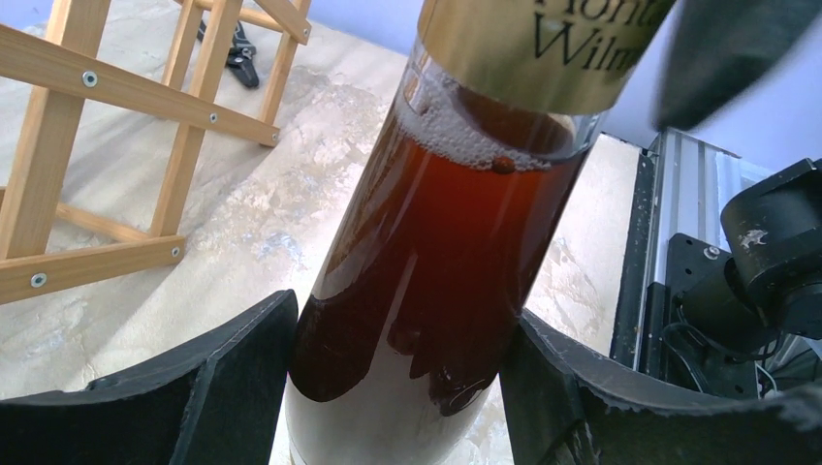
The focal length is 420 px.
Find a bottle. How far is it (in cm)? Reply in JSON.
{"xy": [521, 63], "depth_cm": 7.1}
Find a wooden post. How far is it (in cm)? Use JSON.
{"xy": [83, 23], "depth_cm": 19.9}
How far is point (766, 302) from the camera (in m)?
0.265
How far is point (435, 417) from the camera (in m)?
0.115
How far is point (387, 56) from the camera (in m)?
0.561
